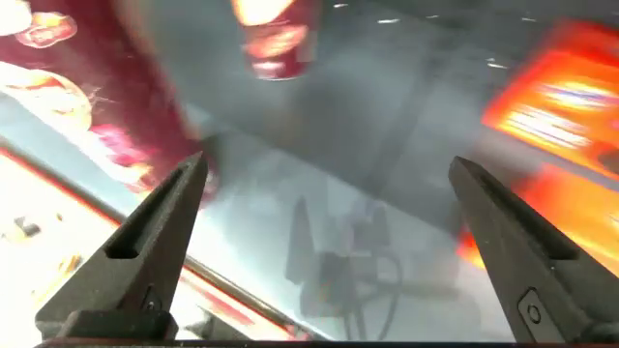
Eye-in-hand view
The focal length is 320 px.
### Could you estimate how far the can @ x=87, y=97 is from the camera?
About 15.2cm.

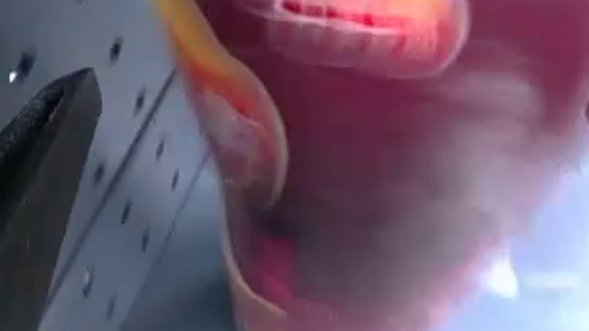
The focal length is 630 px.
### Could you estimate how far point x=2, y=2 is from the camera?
About 10.6cm.

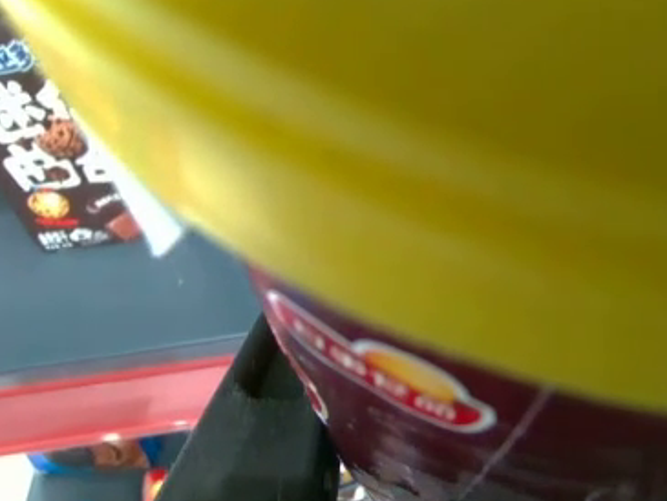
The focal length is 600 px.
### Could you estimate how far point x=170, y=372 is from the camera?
About 32.9cm.

